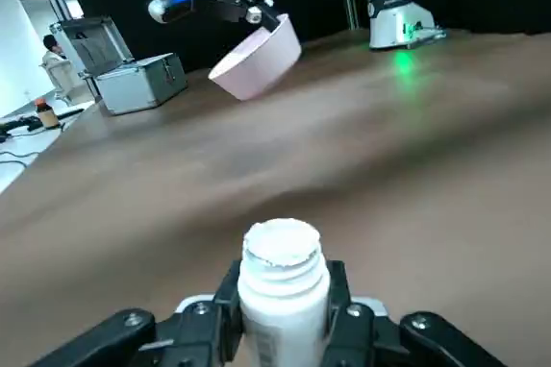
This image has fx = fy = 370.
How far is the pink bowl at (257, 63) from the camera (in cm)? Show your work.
Real size ≈ 11.3 cm
Edges: (226, 89), (294, 32)
Size in pixels = √((294 − 226)² + (89 − 32)²) = 89 px
Distance = focal length × real size / size in pixels = 370 × 11.3 / 89 = 47.0 cm
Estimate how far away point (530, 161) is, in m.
0.39
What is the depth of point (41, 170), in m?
0.76
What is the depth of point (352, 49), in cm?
124.0
